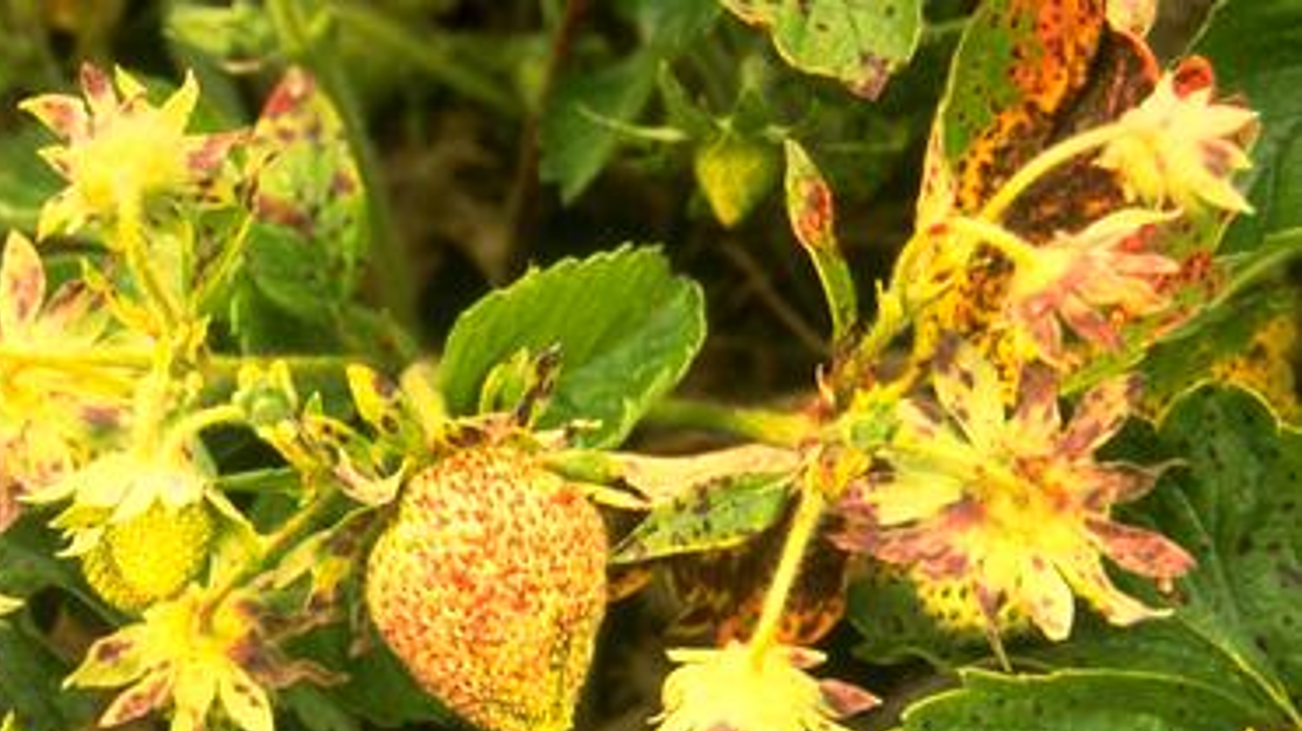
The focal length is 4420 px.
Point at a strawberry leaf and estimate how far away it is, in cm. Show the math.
Location: (589, 337)
Opposite edges: (442, 362), (701, 320)
Apparent size = √((701 - 442)² + (362 - 320)²) = 262 px
Real size ≈ 2.6 cm
Depth = focal length · real size / apparent size = 4420 · 2.6 / 262 = 43.9 cm
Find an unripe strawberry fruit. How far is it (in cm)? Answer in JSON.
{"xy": [495, 589], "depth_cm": 39.9}
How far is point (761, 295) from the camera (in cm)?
53.9
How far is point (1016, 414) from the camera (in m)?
0.394
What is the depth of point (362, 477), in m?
0.405
